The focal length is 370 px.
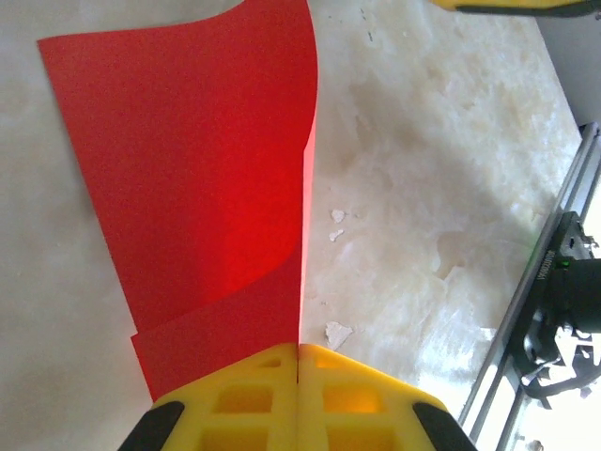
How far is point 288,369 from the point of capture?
7.7 cm

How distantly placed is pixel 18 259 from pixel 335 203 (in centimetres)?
13.1

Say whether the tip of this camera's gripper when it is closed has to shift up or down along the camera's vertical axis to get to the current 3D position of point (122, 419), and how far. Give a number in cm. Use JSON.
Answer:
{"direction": "down", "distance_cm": 2.6}

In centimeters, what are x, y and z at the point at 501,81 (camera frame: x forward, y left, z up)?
(33.7, -19.2, 13.6)

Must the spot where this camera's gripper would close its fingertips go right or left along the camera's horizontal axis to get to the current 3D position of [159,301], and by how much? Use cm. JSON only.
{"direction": "left", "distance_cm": 4.5}

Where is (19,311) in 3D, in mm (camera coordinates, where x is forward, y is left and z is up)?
(105, 79, -24)

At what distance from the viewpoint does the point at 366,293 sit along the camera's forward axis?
7.46 inches

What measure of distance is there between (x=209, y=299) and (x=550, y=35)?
563mm

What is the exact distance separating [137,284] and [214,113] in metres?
0.070

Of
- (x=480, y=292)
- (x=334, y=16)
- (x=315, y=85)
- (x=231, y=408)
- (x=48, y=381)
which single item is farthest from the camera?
(x=480, y=292)

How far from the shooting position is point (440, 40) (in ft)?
0.918

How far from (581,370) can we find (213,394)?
0.360m

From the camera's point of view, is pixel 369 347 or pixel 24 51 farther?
pixel 369 347

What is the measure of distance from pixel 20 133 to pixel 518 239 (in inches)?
13.25

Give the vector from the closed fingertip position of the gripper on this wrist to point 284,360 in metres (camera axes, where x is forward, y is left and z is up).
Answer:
(-0.012, 0.003, 0.005)

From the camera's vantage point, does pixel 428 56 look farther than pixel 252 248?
Yes

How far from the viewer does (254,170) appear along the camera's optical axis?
0.476 feet

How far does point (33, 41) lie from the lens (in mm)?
117

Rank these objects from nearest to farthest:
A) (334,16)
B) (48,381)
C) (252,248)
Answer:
(48,381) → (252,248) → (334,16)

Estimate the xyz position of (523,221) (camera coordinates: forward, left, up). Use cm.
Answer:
(31.7, -19.9, 0.6)

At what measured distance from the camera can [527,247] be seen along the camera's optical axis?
12.36 inches

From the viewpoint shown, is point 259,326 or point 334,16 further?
point 334,16

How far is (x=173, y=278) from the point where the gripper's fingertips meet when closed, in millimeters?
55

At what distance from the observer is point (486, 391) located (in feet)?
0.796

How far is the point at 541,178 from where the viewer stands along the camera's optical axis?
35.8 centimetres

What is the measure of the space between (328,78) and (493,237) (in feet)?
0.592

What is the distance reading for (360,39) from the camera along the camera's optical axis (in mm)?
219
